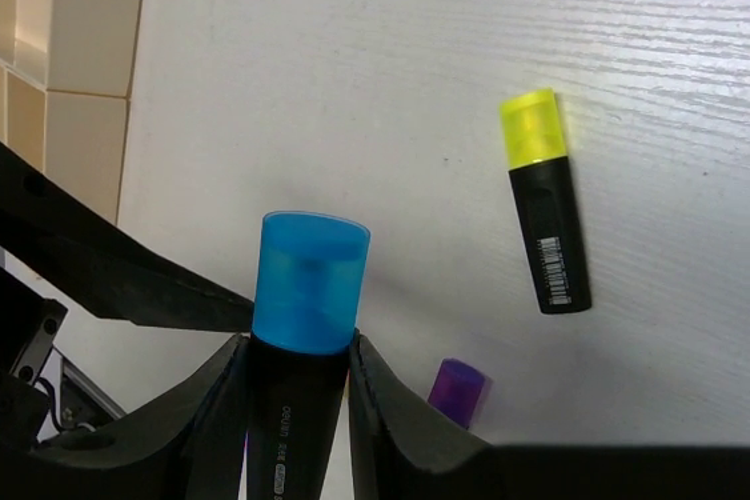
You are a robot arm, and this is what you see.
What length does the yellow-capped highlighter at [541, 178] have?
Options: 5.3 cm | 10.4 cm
10.4 cm
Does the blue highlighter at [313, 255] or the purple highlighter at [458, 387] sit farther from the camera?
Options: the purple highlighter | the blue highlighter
the purple highlighter
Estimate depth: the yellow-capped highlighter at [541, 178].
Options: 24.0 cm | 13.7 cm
24.0 cm
